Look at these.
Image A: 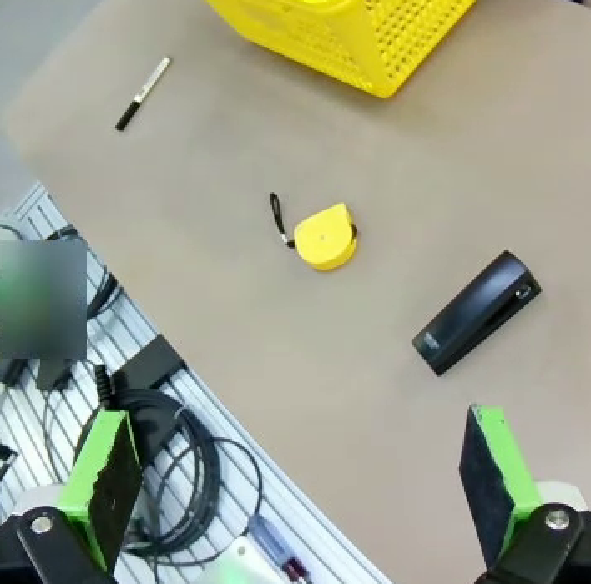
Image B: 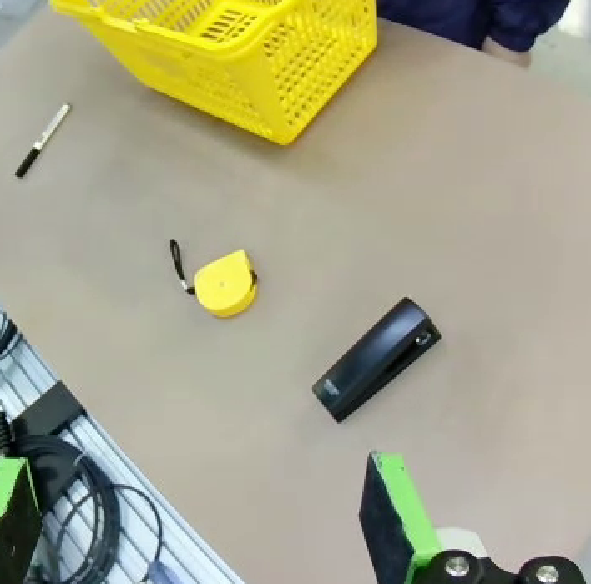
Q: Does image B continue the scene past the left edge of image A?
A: No
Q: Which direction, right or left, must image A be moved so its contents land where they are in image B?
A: Left
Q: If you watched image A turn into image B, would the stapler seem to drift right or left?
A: Left
